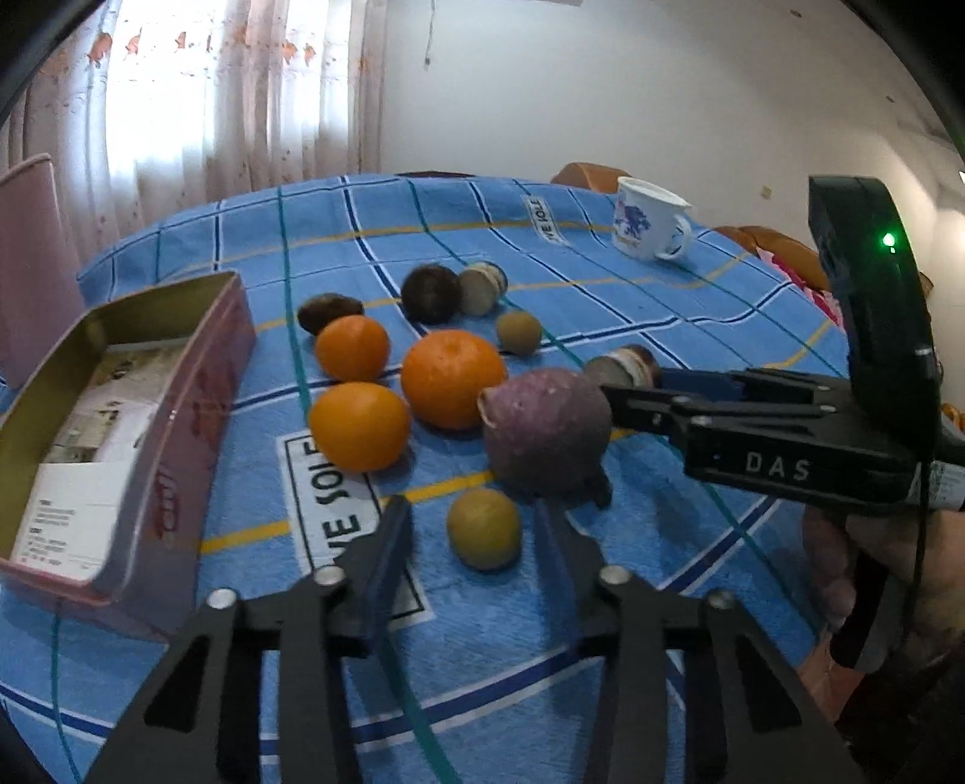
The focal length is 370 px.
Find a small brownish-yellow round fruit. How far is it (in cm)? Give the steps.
Pixel: (484, 526)
Opposite edges: (448, 534), (520, 525)
Size in the image = √((520 − 448)² + (534 − 525)²) = 73 px
Real size ≈ 2.3 cm
Distance from the camera = focal length × real size ÷ size in the image = 370 × 2.3 ÷ 73 = 11.7 cm
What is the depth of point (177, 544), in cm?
9.2
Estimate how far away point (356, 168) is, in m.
1.78
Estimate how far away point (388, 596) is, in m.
0.08
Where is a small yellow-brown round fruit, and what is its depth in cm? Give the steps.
Pixel: (517, 327)
Opposite edges: (496, 325), (540, 340)
Size in the image = √((540 − 496)² + (340 − 325)²) = 46 px
Real size ≈ 2.7 cm
Distance from the camera = focal length × real size ÷ size in the image = 370 × 2.7 ÷ 46 = 21.7 cm
